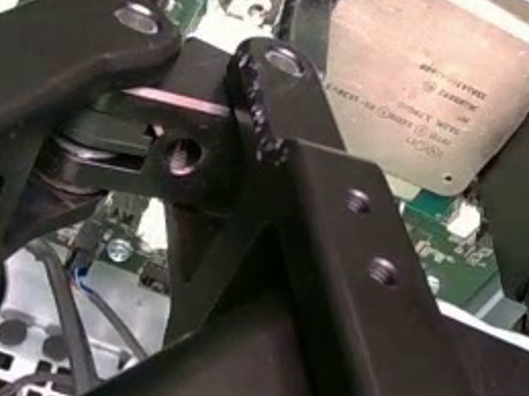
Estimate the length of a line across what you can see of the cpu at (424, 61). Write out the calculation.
Physical size ≈ 4.1 cm
Opposite edges: (331, 8), (523, 117)
Size in the image = √((523 − 331)² + (117 − 8)²) = 221 px
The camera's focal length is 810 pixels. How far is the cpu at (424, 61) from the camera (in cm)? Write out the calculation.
Depth = focal length × physical size ÷ size in the image = 810 × 4.1 ÷ 221 = 15.0 cm
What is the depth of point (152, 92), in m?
0.103
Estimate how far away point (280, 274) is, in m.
0.090
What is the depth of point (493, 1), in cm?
14.5
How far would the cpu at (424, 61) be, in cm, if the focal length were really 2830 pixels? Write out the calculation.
Depth = focal length × physical size ÷ size in the image = 2830 × 4.1 ÷ 221 = 52.5 cm
